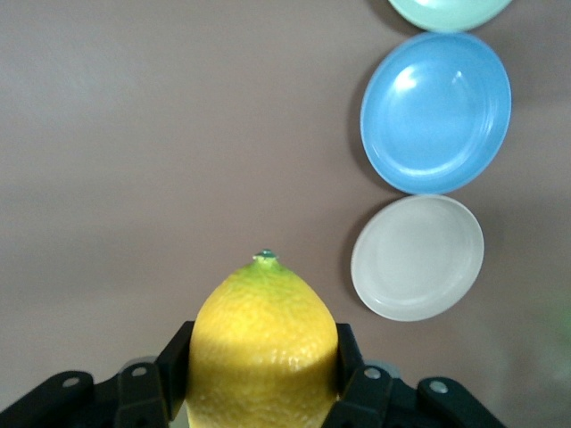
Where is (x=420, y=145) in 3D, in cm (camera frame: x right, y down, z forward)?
(17.5, -9.5, 45.5)

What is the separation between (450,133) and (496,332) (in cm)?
35.2

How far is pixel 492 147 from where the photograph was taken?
0.449 m

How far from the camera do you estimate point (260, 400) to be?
0.105 meters

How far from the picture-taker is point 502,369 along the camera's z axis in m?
0.600

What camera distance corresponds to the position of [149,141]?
1.391 ft

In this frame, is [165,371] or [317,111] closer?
[165,371]

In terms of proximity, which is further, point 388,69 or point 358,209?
point 358,209

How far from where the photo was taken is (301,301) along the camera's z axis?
12.1 centimetres

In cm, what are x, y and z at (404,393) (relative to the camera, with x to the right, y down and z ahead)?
(3.7, 5.6, 10.9)

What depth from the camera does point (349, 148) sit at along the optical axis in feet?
1.487

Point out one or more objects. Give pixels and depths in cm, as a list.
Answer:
- lemon (263,348): 10.8 cm

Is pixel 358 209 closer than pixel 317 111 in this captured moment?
No

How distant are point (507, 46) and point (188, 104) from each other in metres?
0.405

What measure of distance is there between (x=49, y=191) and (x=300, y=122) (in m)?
0.326

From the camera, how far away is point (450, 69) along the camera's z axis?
42.6 centimetres

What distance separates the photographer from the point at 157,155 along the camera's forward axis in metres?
0.430

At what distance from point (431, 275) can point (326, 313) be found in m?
0.442
